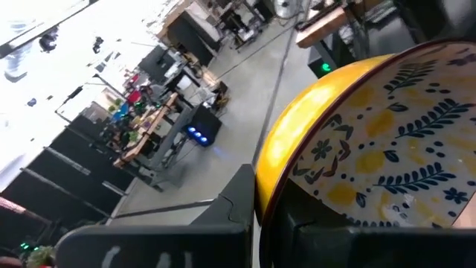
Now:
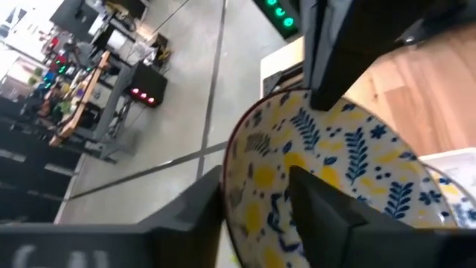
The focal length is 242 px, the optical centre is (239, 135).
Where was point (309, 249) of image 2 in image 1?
on the gripper
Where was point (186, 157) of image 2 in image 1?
hidden
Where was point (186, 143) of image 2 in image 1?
hidden
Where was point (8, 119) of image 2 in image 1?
[88, 138]
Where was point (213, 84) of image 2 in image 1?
[262, 133]
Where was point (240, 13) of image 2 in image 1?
[296, 72]
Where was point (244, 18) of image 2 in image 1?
[299, 77]
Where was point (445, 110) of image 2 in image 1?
out of view
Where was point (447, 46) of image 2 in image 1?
out of view
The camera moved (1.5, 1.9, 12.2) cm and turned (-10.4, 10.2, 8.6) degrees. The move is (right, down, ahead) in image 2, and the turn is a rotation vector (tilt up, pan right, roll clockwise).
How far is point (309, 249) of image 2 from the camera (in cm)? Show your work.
In image 1: it moves with the camera, so can't triangulate
Depth ≈ 8.4 cm
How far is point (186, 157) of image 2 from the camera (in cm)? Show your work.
In image 1: hidden, so can't triangulate
Depth ≈ 214.3 cm
